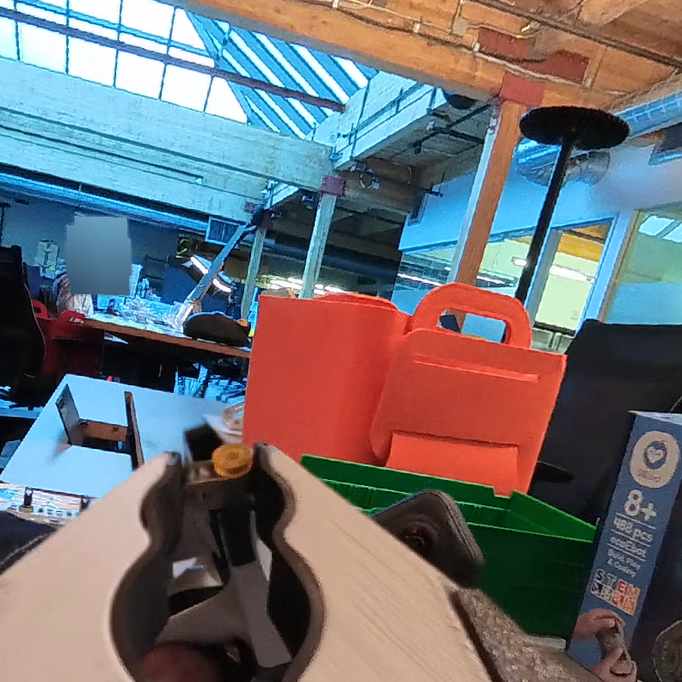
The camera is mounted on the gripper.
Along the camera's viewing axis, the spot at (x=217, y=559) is 15.2 centimetres out.
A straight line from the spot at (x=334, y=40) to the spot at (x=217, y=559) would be 561.4 centimetres long.
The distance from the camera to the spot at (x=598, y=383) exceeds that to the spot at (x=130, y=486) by 142.0 centimetres.
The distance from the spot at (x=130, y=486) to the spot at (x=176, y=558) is 6.4 centimetres.
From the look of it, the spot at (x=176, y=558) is 16.7 centimetres from the camera.
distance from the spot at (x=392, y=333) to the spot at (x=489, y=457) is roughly 20.2 centimetres
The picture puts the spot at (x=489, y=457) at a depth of 88.7 centimetres.
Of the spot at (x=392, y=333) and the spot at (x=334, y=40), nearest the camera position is the spot at (x=392, y=333).
